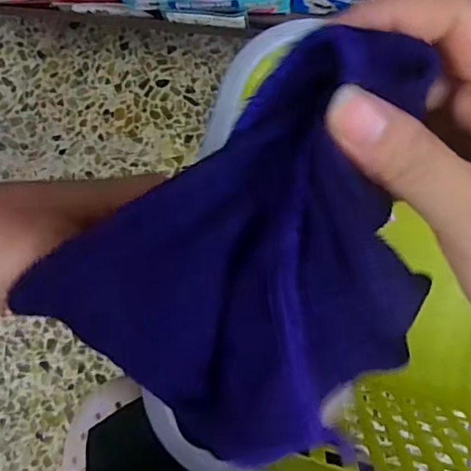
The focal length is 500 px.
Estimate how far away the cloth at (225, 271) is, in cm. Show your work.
Endpoints: (84, 344), (436, 50)
Physical size ≈ 12.0 cm
Size in the image = √((436 − 84)² + (344 − 50)²) = 459 px
Distance = focal length × physical size ÷ size in the image = 500 × 12.0 ÷ 459 = 13.1 cm
